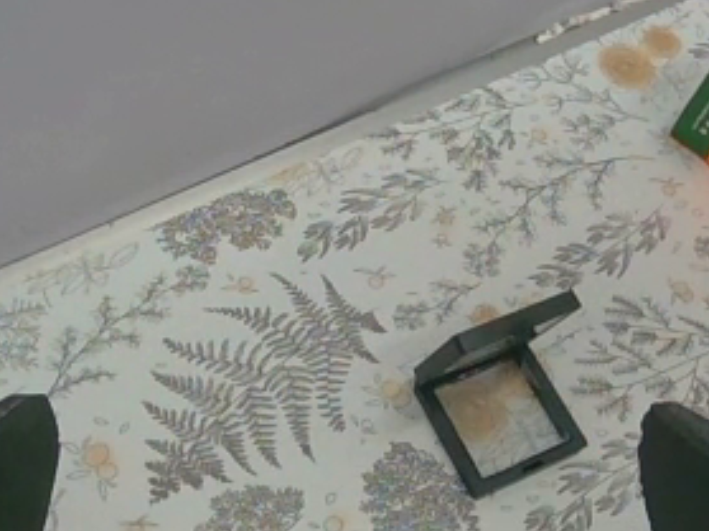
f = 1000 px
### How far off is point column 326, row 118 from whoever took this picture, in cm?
54.7 centimetres.

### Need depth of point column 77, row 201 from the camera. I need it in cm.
48.3 centimetres.

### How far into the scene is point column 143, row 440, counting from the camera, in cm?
43.8 centimetres.

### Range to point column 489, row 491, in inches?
17.6 inches.

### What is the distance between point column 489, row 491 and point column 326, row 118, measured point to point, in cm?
22.2 centimetres.

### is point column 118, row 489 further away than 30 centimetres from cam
Yep.

